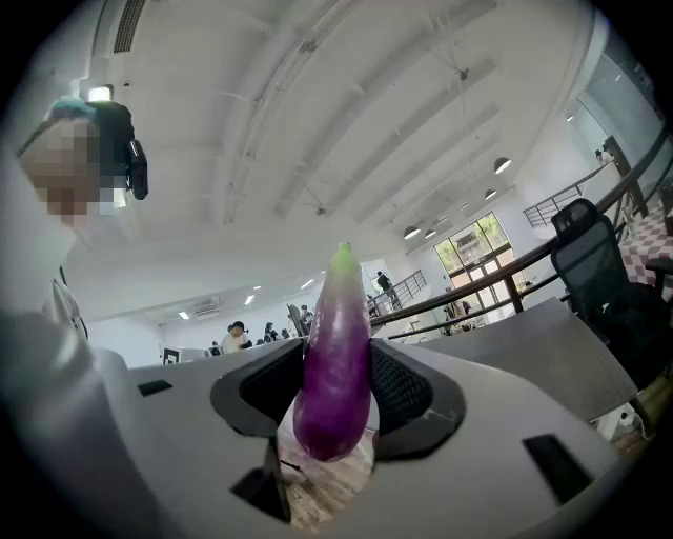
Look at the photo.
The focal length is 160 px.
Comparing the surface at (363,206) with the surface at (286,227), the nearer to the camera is the surface at (286,227).
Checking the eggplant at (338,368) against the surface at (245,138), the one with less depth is the eggplant at (338,368).
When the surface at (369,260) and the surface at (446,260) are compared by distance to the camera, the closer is the surface at (369,260).
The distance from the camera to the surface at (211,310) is 18 feet.
